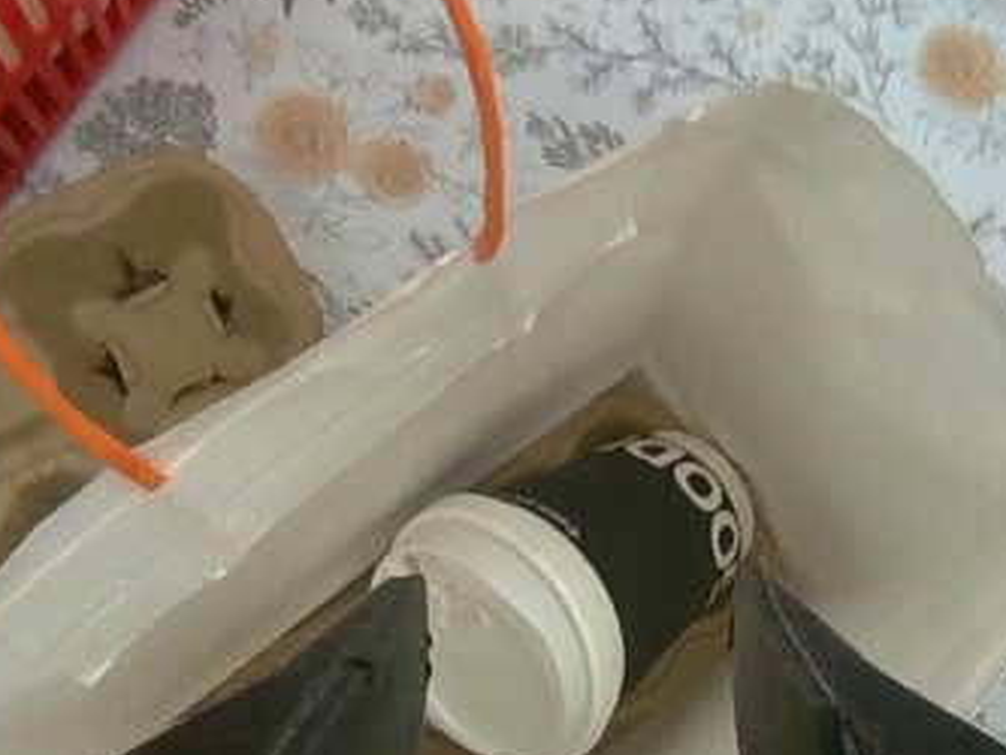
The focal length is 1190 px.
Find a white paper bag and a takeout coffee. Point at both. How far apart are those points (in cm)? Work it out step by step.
White paper bag: at (765, 261), depth ≈ 30.8 cm
Takeout coffee: at (566, 578), depth ≈ 33.3 cm
Gap in the image plane ≈ 10.0 cm
Depth gap = 33.3 − 30.8 = 2.5 cm
Straight-line distance = √(gap in the image plane² + depth gap²) = √(10.0² + 2.5²) = 10.3 cm
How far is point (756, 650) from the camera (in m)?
0.126
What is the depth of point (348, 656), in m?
0.112
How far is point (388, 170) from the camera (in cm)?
49.3
